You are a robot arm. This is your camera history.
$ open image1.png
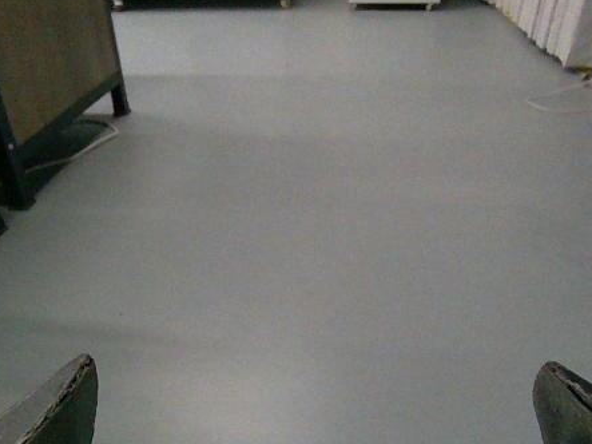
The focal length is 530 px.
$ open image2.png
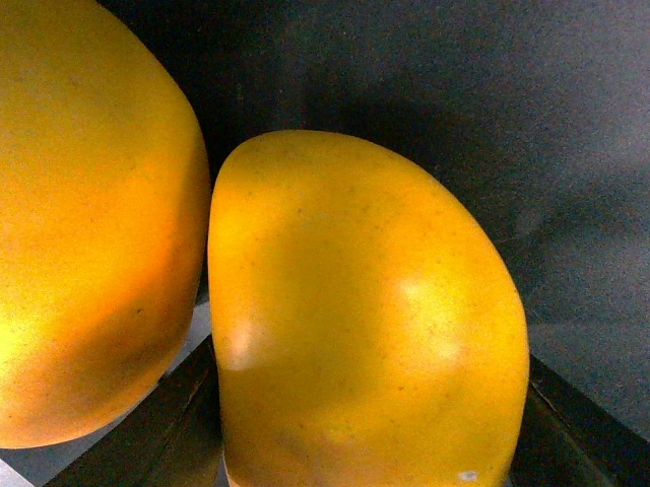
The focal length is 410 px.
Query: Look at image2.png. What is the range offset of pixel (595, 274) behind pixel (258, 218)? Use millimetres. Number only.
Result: 25
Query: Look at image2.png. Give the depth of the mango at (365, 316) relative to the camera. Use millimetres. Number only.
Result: 63
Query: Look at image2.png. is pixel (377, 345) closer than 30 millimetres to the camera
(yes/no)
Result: no
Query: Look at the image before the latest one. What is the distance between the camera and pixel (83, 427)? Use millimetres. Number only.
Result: 87
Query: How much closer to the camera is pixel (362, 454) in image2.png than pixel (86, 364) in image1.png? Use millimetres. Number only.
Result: 25
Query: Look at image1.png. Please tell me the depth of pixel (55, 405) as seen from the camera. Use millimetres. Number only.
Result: 79
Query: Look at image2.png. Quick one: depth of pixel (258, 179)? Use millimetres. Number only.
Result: 70
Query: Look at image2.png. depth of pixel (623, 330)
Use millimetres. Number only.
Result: 96
